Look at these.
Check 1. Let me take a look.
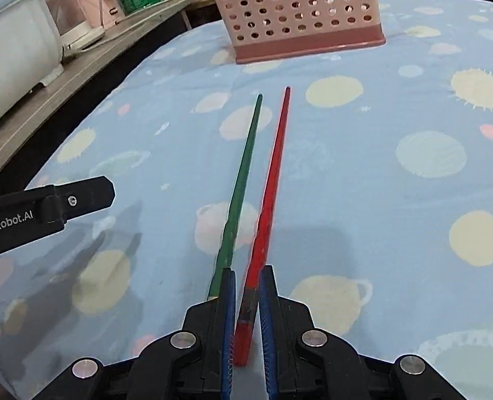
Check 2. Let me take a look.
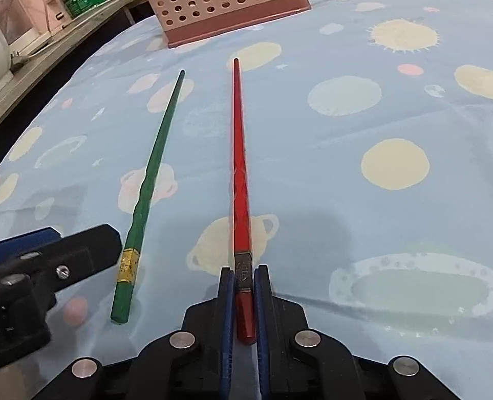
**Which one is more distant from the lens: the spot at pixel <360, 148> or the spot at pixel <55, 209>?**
the spot at pixel <55, 209>

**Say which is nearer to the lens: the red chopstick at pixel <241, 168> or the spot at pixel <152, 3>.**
the red chopstick at pixel <241, 168>

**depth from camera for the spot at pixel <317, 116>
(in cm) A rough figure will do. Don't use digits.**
nineteen centimetres

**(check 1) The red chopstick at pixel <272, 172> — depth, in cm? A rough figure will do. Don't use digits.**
twenty-one centimetres

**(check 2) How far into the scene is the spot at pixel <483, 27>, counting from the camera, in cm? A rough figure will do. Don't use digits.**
twenty-one centimetres

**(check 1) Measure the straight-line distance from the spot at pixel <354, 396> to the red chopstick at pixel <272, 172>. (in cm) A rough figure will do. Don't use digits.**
seventeen centimetres

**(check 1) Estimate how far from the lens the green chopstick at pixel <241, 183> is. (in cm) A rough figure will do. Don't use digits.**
twenty-two centimetres

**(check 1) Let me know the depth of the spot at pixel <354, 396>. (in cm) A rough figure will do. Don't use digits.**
six centimetres

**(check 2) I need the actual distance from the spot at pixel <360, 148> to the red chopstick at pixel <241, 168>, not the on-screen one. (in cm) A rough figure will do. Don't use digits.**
seven centimetres

